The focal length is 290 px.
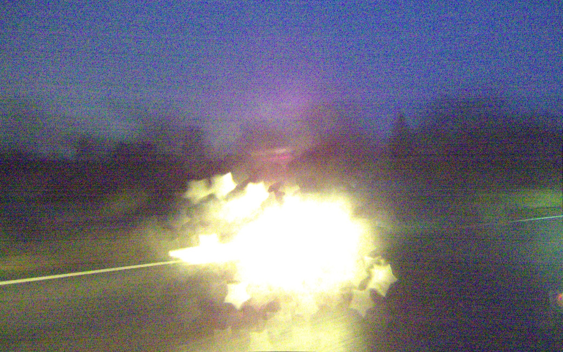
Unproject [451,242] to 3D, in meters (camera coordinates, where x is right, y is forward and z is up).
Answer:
(3.04, 5.25, -1.13)

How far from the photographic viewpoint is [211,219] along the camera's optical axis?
8.81m

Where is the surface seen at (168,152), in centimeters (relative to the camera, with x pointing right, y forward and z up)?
(-460, 1150, 97)

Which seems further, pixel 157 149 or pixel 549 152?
pixel 549 152

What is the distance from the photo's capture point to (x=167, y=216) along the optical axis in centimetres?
880

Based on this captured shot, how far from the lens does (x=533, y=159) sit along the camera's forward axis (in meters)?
23.9

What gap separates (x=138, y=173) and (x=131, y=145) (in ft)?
6.44

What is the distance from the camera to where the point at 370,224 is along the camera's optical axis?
423cm

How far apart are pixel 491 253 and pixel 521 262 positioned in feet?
1.67

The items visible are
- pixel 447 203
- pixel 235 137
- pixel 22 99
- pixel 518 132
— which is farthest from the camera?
pixel 518 132

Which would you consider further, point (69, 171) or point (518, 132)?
point (518, 132)

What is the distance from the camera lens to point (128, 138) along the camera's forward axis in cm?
1203

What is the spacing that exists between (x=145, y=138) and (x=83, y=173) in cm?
279

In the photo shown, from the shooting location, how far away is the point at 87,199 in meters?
8.77

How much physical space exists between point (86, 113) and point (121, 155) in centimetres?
269

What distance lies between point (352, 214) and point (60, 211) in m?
7.83

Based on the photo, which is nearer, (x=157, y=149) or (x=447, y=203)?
(x=447, y=203)

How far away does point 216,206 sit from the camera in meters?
9.82

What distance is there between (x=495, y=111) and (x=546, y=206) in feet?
36.5

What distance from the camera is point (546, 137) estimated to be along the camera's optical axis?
29103 mm

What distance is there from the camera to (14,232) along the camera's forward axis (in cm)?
672

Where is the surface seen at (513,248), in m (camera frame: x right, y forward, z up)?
(5.08, 6.38, -1.50)

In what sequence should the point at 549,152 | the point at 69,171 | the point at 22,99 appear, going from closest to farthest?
the point at 69,171, the point at 22,99, the point at 549,152
